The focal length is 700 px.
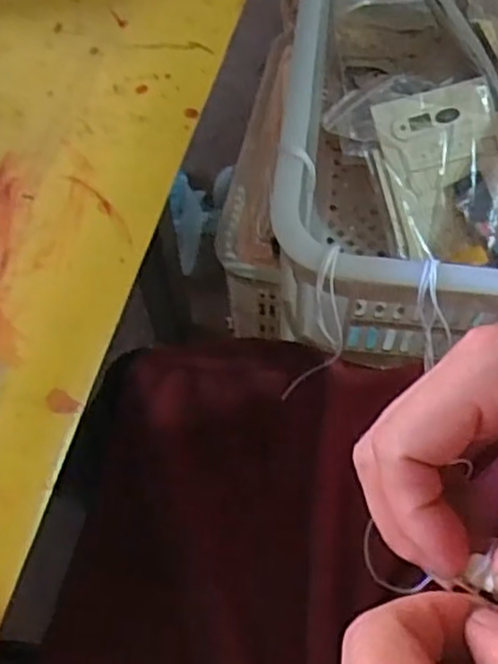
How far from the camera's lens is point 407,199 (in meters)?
0.748

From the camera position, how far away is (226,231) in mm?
839

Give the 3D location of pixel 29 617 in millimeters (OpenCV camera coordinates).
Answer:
(-125, 162, 406)

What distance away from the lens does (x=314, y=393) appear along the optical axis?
443 mm

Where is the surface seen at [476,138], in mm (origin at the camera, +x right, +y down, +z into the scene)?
(255, -218, 770)

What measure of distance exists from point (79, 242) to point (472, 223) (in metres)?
0.543

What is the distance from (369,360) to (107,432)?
0.633ft

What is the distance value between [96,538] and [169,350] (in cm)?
14.1

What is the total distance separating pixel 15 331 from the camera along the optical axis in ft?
0.973

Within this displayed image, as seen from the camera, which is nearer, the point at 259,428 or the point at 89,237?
the point at 89,237

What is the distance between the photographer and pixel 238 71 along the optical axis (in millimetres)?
1379

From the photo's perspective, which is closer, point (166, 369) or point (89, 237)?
point (89, 237)

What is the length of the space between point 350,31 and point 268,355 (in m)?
0.586

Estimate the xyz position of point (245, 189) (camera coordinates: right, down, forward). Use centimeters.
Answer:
(-0.4, -18.1, 87.4)

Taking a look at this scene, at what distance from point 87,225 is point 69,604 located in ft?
0.749

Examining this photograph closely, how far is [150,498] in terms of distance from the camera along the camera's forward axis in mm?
443

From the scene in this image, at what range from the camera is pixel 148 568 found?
0.421 metres

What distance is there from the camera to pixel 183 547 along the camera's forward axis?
1.396ft

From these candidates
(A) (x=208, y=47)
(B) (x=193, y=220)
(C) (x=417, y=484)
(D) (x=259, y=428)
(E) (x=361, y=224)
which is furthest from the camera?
(B) (x=193, y=220)

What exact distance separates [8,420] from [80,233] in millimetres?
92

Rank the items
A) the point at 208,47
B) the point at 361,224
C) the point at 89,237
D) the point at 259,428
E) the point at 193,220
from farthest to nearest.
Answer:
the point at 193,220 > the point at 361,224 > the point at 259,428 > the point at 208,47 > the point at 89,237

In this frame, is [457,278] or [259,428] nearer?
[457,278]

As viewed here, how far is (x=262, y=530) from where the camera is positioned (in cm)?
41.5
